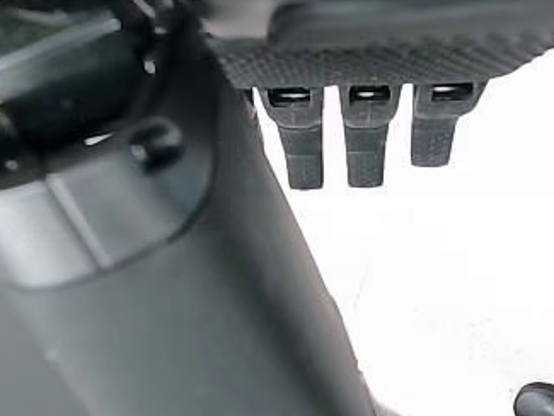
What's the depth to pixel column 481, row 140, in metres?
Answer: Roughly 0.553 metres
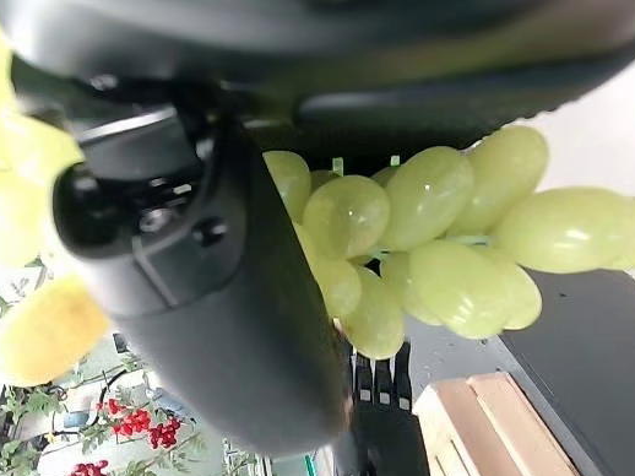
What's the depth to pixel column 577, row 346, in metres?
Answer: Roughly 0.558 metres
